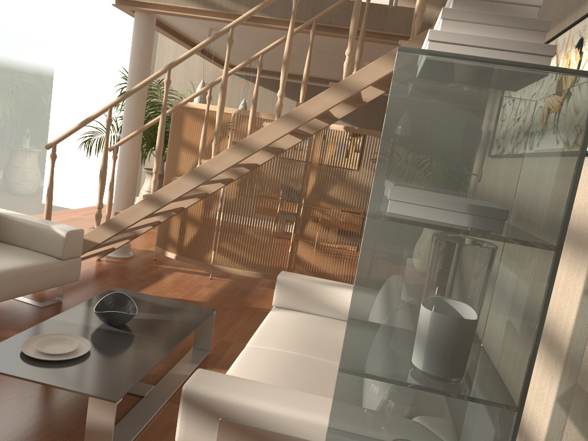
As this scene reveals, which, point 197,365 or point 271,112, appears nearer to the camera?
point 197,365

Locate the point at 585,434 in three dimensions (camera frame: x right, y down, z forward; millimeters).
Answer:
(726, 533, 1265)

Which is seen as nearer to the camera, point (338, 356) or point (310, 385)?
point (310, 385)

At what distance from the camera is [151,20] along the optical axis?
16.0ft

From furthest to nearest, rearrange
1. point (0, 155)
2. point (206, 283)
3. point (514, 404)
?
point (0, 155), point (206, 283), point (514, 404)

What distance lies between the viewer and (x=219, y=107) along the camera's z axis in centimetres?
362

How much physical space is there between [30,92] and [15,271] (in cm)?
369

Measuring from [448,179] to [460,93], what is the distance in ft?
0.52

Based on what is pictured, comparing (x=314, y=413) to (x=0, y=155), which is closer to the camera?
(x=314, y=413)

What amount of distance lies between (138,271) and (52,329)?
89.5 inches

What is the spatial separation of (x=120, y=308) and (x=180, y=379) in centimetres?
52

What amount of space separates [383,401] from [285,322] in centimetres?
192

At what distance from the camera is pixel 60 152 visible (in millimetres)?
6762

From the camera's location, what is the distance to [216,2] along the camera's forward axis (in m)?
4.59

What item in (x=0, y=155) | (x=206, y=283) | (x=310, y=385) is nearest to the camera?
(x=310, y=385)

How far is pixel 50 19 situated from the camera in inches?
241

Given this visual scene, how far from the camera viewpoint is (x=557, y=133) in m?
0.91

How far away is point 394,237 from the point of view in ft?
3.20

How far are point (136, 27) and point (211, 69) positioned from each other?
338 centimetres

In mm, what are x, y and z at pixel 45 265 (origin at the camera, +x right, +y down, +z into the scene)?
(-1629, 296, 3339)

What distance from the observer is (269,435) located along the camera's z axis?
160 centimetres

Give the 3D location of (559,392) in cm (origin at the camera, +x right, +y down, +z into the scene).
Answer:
(76, 49, 146)

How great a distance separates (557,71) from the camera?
90cm
